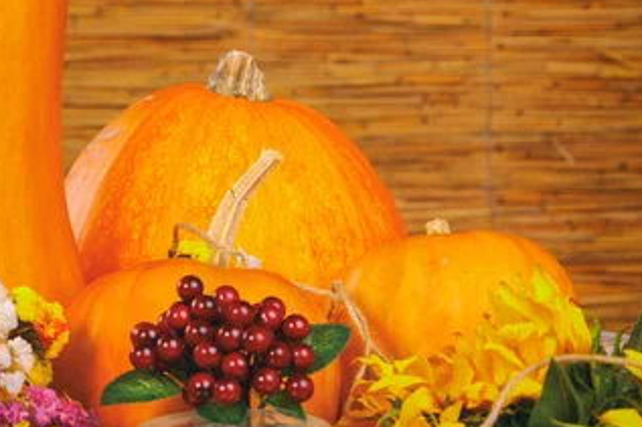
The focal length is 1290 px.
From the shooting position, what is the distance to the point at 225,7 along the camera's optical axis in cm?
327

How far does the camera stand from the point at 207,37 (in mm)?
3270

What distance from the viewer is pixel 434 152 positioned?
338 cm

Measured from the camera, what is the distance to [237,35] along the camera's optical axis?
3.29 metres

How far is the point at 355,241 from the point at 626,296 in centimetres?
235

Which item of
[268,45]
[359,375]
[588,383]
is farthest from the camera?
[268,45]

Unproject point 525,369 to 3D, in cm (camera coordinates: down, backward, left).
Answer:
(9, -74, -11)

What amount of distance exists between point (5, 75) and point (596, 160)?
259cm

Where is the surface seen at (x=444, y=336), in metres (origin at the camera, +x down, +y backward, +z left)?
(0.10, -1.06, -0.10)

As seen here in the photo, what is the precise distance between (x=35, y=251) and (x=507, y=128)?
2.47 meters

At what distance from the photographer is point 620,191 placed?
3475 mm

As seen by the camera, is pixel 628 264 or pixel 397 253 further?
pixel 628 264

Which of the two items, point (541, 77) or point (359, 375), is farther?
point (541, 77)

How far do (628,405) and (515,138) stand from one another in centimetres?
271

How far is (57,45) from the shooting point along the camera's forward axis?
3.73ft

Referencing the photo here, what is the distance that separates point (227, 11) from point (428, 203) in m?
0.72

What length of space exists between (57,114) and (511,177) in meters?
2.39

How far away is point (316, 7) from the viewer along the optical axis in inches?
131

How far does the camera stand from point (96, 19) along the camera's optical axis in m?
3.20

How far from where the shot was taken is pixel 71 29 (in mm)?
3190

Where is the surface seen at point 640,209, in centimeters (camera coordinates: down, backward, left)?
(-1, -349, -85)

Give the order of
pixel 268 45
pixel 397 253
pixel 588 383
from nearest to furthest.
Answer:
pixel 588 383 → pixel 397 253 → pixel 268 45

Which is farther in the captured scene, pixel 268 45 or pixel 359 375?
pixel 268 45
